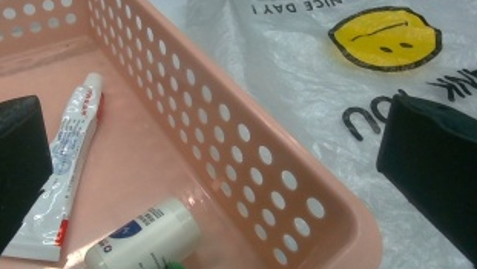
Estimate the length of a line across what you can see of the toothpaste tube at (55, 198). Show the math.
Real size ~ 11.6 cm
Edges: (29, 259), (101, 93)
Size in pixels = sqrt((101 - 29)**2 + (259 - 93)**2) = 181 px
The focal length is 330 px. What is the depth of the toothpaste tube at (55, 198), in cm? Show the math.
Distance from the camera = focal length * real size / size in pixels = 330 * 11.6 / 181 = 21.1 cm
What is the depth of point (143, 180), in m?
0.21
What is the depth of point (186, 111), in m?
0.20
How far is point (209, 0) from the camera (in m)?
0.36
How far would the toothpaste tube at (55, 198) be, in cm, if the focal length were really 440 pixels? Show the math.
Distance from the camera = focal length * real size / size in pixels = 440 * 11.6 / 181 = 28.2 cm
